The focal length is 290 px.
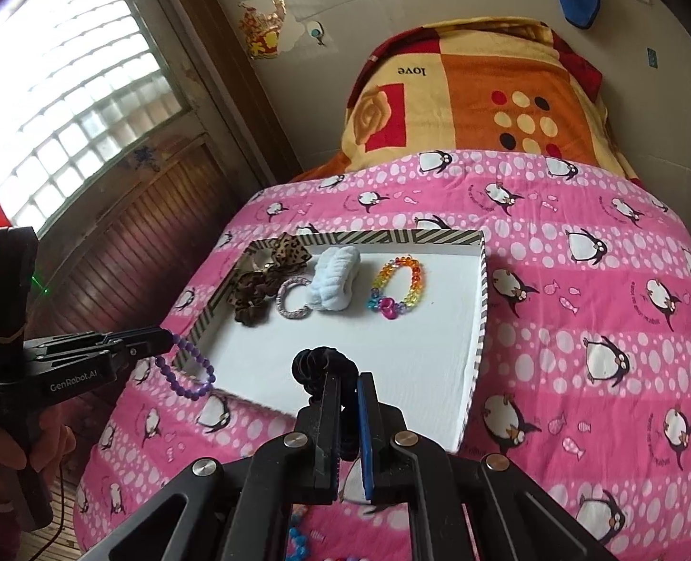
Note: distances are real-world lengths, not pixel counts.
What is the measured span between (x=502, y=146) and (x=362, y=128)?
26.3cm

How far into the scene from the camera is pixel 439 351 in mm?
249

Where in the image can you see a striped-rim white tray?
(482,298)

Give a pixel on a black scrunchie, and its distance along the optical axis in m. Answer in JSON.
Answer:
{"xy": [322, 365], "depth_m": 0.127}

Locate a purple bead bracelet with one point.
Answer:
[186,369]

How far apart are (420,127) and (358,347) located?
38.0 centimetres

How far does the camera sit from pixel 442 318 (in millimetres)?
273

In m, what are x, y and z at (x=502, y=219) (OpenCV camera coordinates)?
(0.189, -0.077, 0.315)

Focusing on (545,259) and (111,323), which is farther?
(111,323)

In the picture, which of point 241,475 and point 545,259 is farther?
point 545,259

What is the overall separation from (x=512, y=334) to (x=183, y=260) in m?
0.66

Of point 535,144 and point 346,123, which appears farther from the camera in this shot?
point 346,123

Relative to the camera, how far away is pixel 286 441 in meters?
0.07

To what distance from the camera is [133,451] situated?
264mm

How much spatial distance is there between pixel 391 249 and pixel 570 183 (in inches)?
10.78

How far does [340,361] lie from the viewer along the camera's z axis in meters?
0.13

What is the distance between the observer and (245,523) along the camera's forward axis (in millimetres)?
42

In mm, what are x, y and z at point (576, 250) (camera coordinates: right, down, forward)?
(258, -41, 254)

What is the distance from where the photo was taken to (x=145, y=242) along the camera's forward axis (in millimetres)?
514

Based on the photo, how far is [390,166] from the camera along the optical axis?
0.44 meters
